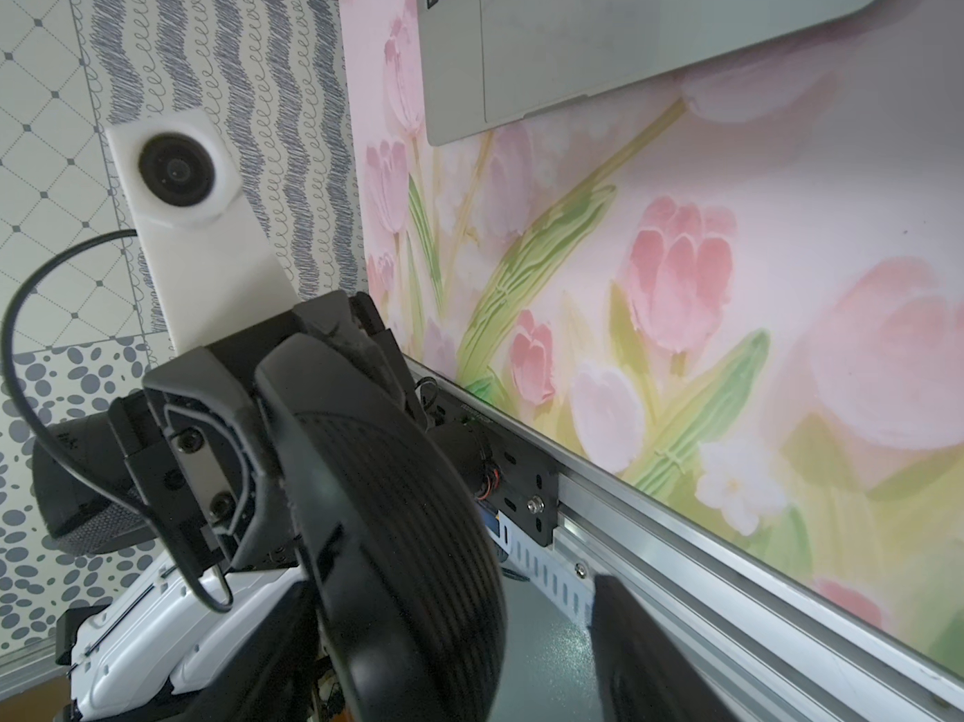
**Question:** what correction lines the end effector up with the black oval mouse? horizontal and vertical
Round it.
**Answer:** Left 0.01 metres and up 0.03 metres

